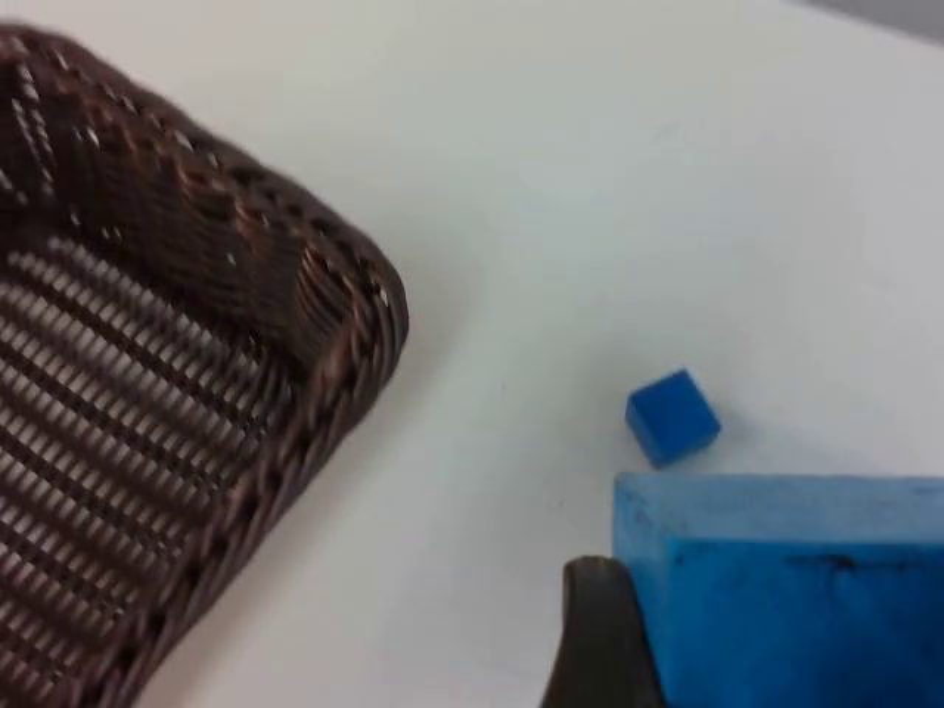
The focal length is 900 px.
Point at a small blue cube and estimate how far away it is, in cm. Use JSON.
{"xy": [673, 416], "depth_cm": 37.6}
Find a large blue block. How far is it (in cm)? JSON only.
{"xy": [782, 590], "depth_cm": 8.6}
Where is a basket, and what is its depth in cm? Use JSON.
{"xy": [177, 369], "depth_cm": 41.2}
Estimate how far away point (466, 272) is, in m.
0.442
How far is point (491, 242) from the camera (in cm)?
44.8
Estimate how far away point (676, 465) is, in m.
0.398
